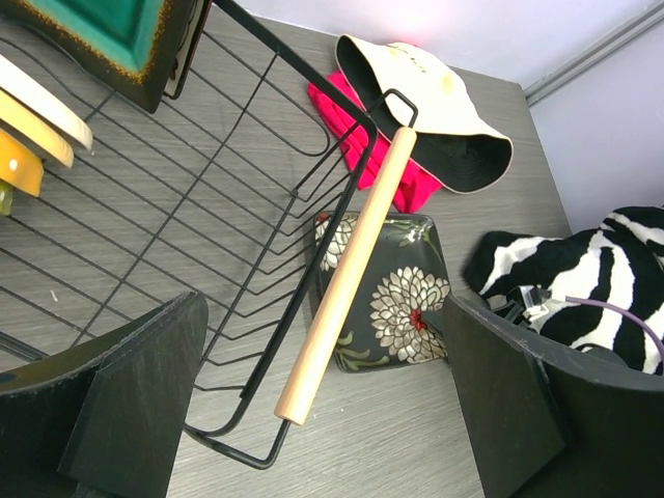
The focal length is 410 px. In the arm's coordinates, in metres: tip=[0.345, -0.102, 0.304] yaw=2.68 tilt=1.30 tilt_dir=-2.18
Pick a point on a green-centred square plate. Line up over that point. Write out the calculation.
Green-centred square plate: at (128, 42)
Going straight down, the gripper lands at: (182, 370)
Offset right in the picture ≈ -0.101 m
Offset up in the picture ≈ 0.282 m
Picture right, in the arm's axes = (cos(yaw), sin(yaw)) = (cos(2.68), sin(2.68)) = (-0.895, 0.445)
Picture up, in the arm's axes = (-sin(yaw), cos(yaw)) = (-0.445, -0.895)
Move = offset right * picture right + offset up * picture up = -0.101 * (-0.895, 0.445) + 0.282 * (-0.445, -0.895) = (-0.035, -0.297) m
Target = tip + move = (0.345, -0.102) + (-0.035, -0.297) = (0.310, -0.399) m
Length of the move = sqrt((-0.035)^2 + (-0.297)^2) = 0.299 m
Lined up before moving (within 0.02 m)? 0.299 >= 0.02, so no
